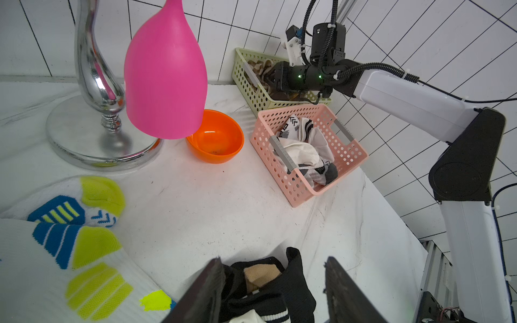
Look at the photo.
Input: how far are the fingertips from the green basket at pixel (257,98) (centimetres)? Reply in plain English.
Output: Approximately 44.9 centimetres.
Input: After going 20 centimetres forward, am I still short of the glossy orange bowl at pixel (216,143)?
Output: yes
Input: Could you tell me how far to the left or right the glossy orange bowl is from the fingers (centimetres)? Reply in plain English.
Output: I'd say 10.8 centimetres to the left.
